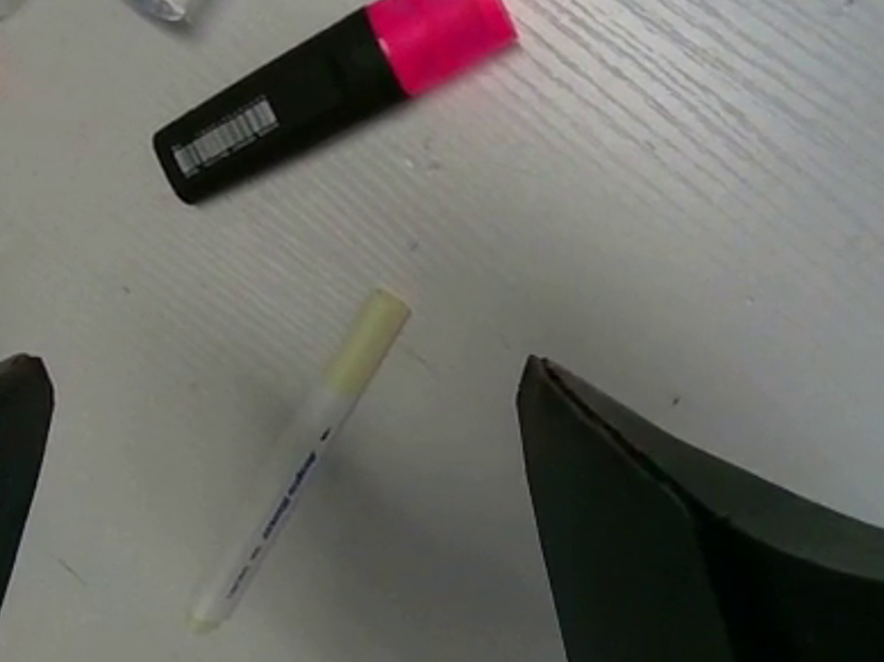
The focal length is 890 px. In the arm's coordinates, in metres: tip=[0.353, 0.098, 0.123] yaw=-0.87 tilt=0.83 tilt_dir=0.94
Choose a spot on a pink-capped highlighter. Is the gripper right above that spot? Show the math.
Pink-capped highlighter: pixel (330, 78)
Going straight down, the gripper lands at: (397, 304)
Offset right in the picture ≈ -0.017 m
Offset up in the picture ≈ 0.062 m
Picture right, in the arm's axes = (cos(yaw), sin(yaw)) = (cos(-0.87), sin(-0.87)) = (0.645, -0.764)
Picture up, in the arm's axes = (-sin(yaw), cos(yaw)) = (0.764, 0.645)
Move = offset right · picture right + offset up · picture up = -0.017 · (0.645, -0.764) + 0.062 · (0.764, 0.645) = (0.036, 0.053) m
Goal = tip + move = (0.353, 0.098) + (0.036, 0.053) = (0.389, 0.151) m
Distance to move = √(0.036² + 0.053²) = 0.064 m
Lined up (within 0.02 m)? 0.064 ≥ 0.02, so no
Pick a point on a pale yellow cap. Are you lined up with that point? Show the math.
Pale yellow cap: pixel (373, 331)
Going straight down, the gripper lands at: (397, 304)
Offset right in the picture ≈ -0.007 m
Offset up in the picture ≈ -0.007 m
Picture right, in the arm's axes = (cos(yaw), sin(yaw)) = (cos(-0.87), sin(-0.87)) = (0.645, -0.764)
Picture up, in the arm's axes = (-sin(yaw), cos(yaw)) = (0.764, 0.645)
Move = offset right · picture right + offset up · picture up = -0.007 · (0.645, -0.764) + (-0.007) · (0.764, 0.645) = (-0.010, 0.001) m
Goal = tip + move = (0.353, 0.098) + (-0.010, 0.001) = (0.343, 0.099) m
Distance to move = √((-0.010)² + 0.001²) = 0.010 m
Lined up (within 0.02 m)? 0.010 < 0.02, so yes
